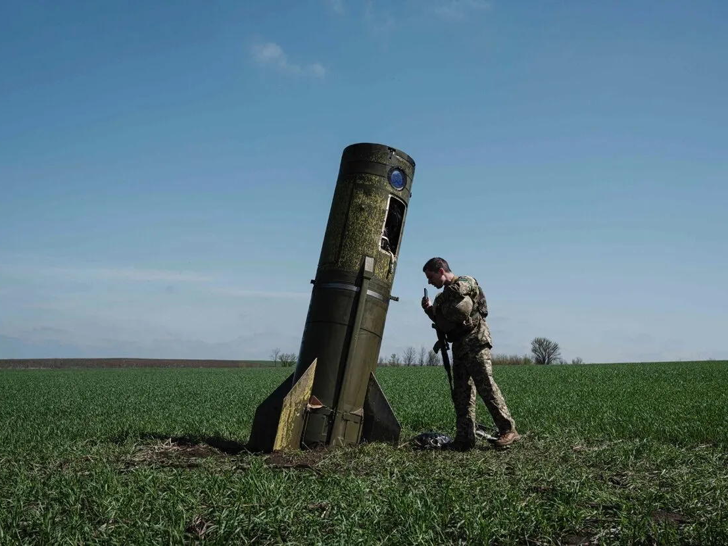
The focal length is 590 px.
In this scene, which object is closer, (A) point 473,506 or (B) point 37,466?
(A) point 473,506

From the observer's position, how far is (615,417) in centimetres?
1018

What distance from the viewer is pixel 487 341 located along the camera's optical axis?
25.0 feet

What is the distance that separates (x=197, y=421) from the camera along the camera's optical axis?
10764 millimetres

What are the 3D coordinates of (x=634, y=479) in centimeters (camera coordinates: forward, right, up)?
(552, 255, -194)

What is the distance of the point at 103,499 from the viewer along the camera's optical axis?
4.72 meters

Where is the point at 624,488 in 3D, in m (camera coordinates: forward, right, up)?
(5.20, 2.31, -1.91)

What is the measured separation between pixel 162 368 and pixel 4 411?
47953mm

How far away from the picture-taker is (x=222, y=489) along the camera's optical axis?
4939 millimetres

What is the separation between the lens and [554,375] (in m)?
26.7

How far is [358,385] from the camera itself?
24.5 ft

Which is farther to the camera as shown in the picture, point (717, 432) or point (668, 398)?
point (668, 398)

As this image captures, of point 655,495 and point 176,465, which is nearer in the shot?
point 655,495

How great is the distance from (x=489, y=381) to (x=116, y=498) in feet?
14.7

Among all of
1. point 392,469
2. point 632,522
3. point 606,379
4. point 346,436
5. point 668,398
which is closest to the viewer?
point 632,522

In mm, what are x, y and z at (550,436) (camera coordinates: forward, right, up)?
(8470, 2689, -2351)

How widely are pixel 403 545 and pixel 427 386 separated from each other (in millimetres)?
16310

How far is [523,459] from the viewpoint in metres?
6.52

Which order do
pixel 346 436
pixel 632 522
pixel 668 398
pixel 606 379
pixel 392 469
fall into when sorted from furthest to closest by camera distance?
pixel 606 379, pixel 668 398, pixel 346 436, pixel 392 469, pixel 632 522

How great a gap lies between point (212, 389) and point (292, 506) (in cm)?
1752

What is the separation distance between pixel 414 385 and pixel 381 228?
1349cm

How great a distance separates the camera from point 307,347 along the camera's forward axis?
24.6 feet

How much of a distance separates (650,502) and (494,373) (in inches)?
1027
